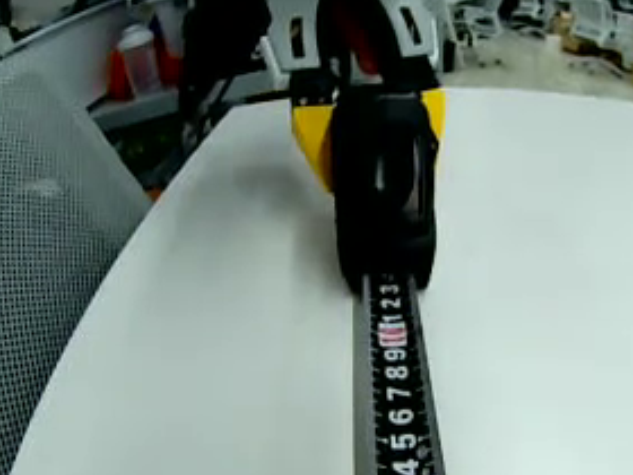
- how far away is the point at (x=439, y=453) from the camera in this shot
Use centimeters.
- 13.4 centimeters.
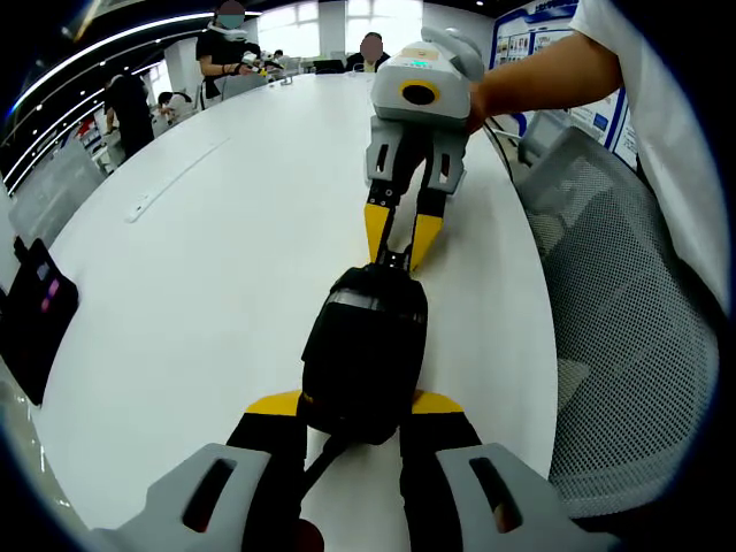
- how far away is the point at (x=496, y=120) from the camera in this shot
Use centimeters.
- 234.0 centimeters.
